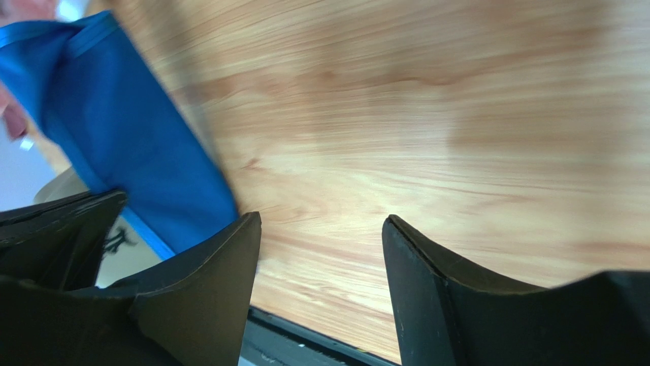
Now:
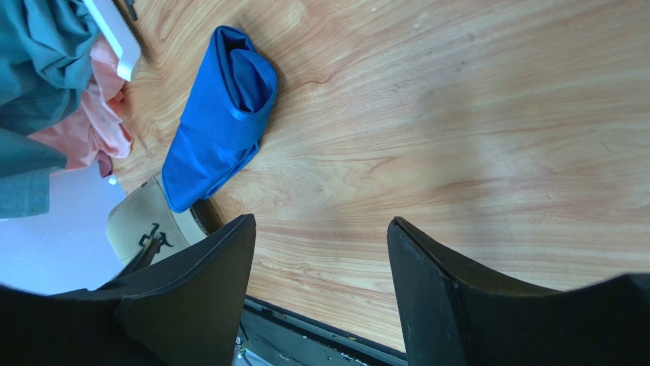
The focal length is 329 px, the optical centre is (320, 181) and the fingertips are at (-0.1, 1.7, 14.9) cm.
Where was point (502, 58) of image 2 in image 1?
out of view
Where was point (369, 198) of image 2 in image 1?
[466, 235]
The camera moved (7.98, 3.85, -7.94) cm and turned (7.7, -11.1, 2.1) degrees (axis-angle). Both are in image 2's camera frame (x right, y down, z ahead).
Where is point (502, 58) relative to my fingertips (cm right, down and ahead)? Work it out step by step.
Same point in image 1: out of view, so can't triangulate
Depth by eye ≈ 14.5 cm
Right of the camera = (x − centre x) × depth / focal length = (502 − 320) × 14.5 / 329 = 8.0 cm
Down from the camera = (y − centre y) × depth / focal length = (58 − 181) × 14.5 / 329 = -5.4 cm
From the fingertips = (right, down, depth) − fingertips = (8.0, -5.4, 14.5) − (-0.1, 1.7, 14.9) = (8.1, -7.1, -0.4) cm
If I closed now, would that point be between the fingertips? no
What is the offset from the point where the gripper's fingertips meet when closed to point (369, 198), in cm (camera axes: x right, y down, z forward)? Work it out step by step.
Same point in image 1: (466, 235)
Lens distortion: small
With the camera's turn undone = (466, 235) rotated by (-7.7, 11.1, -2.1) degrees = (561, 284)
Shift in x = 561 − 369 = 192 px
Pixels from centre = 561 − 320 = 241 px
Depth = (focal length × move right − pixels from centre × move ahead) / shift = (329 × 7.98 − 241 × (-7.94)) / 192 = (2625.42 − (-1913.54)) / 192 = 4538.96 / 192 = 23.6 cm
Right of the camera = (x − centre x) × depth / focal length = (369 − 320) × 23.6 / 329 = 3.5 cm
Down from the camera = (y − centre y) × depth / focal length = (198 − 181) × 23.6 / 329 = 1.2 cm
From the fingertips = (right, down, depth) − fingertips = (3.5, 1.2, 23.6) − (-0.1, 1.7, 14.9) = (3.6, -0.5, 8.7) cm
If I closed now, would that point be between the fingertips? no
